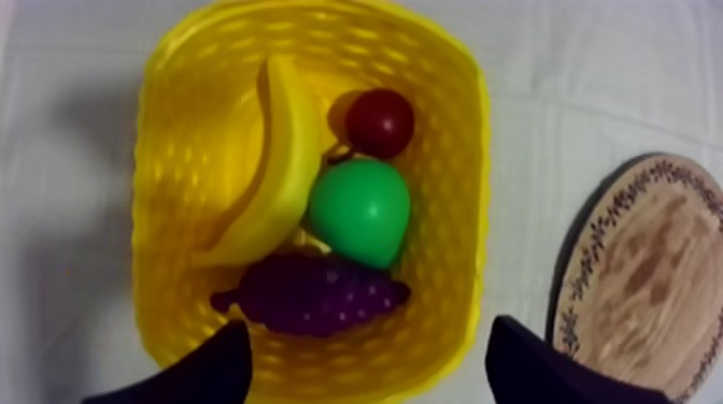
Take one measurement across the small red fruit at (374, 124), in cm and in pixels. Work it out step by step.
Real size ≈ 4.8 cm
Edge pixels: (344, 124), (413, 124)
Size in the image = 413 − 344 = 69 px
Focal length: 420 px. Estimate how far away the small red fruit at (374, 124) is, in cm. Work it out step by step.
Distance = focal length × real size / size in the image = 420 × 4.8 / 69 = 29.2 cm
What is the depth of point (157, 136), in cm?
20.9
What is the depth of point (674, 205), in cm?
34.8
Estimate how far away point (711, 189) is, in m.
0.353
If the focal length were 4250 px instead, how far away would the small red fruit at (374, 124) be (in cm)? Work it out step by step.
Distance = focal length × real size / size in the image = 4250 × 4.8 / 69 = 295.7 cm
